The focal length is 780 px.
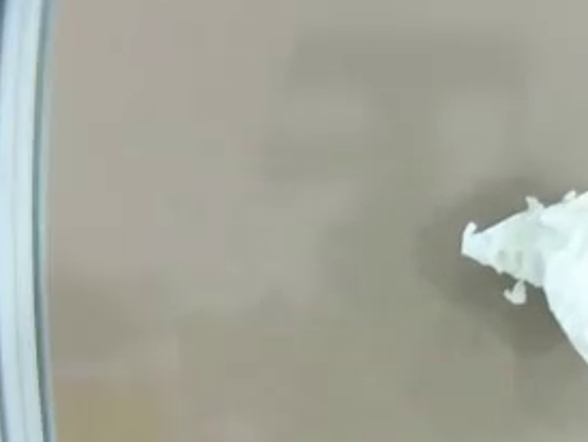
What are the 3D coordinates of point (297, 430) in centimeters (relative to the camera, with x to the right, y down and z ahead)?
(0.0, 7.4, 27.2)

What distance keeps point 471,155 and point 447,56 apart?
0.115 ft

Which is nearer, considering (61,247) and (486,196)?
(486,196)

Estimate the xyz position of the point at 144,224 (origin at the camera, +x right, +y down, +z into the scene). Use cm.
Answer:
(-5.3, 0.1, 27.6)

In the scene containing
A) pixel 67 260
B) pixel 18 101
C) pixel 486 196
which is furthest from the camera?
pixel 18 101

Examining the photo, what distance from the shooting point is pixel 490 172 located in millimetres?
259

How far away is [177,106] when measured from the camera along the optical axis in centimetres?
27.3

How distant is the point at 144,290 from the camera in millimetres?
277

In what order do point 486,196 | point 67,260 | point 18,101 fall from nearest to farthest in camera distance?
point 486,196 → point 67,260 → point 18,101

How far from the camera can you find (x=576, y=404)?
0.258 meters

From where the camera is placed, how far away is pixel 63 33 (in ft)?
0.910

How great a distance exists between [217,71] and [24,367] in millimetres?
248

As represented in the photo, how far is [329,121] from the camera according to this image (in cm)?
26.6

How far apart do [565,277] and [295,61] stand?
117 mm

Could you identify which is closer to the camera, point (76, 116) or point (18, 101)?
point (76, 116)

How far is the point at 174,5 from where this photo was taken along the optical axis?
27.1 centimetres

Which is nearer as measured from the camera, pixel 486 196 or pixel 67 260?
pixel 486 196

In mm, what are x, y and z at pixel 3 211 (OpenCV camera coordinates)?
(-170, -7, 434)

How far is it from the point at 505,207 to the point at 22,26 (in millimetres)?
308

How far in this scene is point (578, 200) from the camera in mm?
235

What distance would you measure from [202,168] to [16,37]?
0.225 meters

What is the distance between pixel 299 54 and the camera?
0.266m

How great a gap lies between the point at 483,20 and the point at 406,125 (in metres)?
0.046
